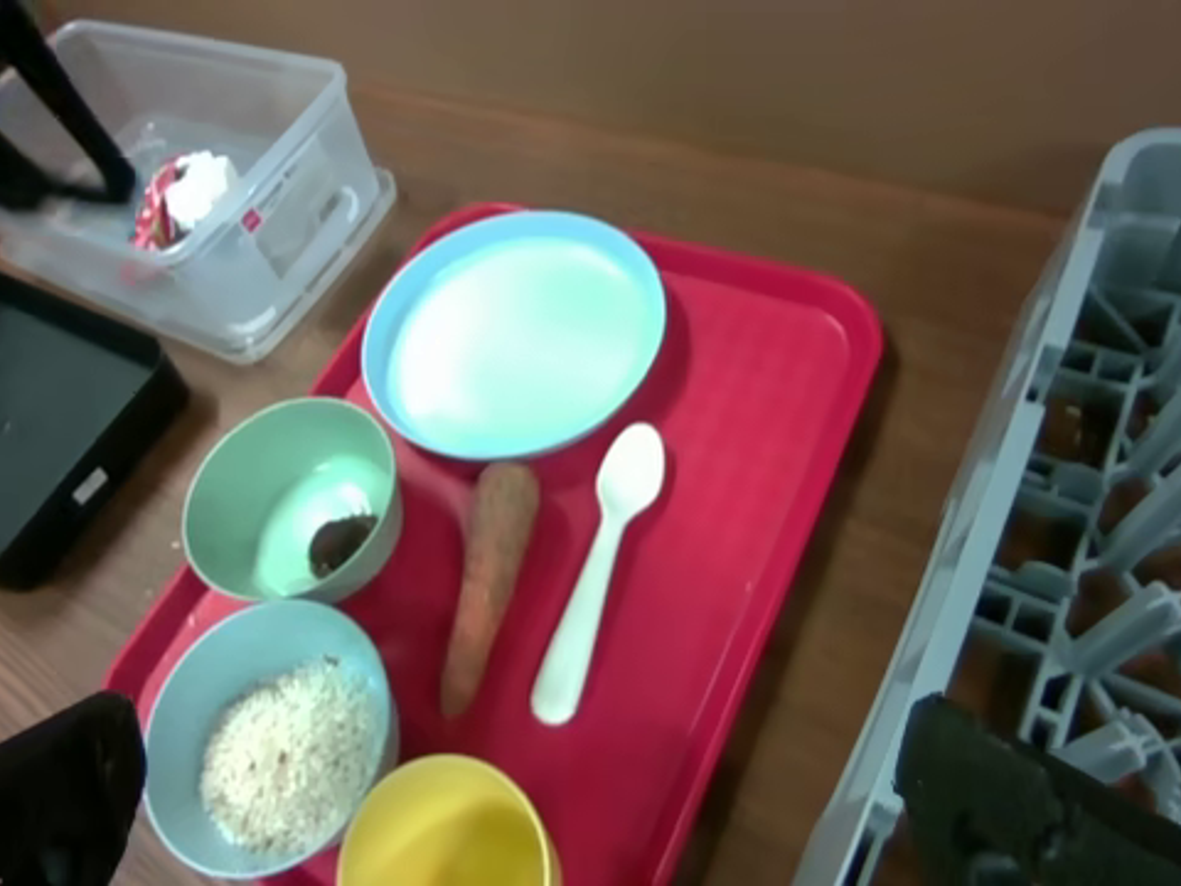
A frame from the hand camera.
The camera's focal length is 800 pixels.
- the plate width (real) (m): 0.184
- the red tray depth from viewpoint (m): 0.438
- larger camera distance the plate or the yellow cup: plate
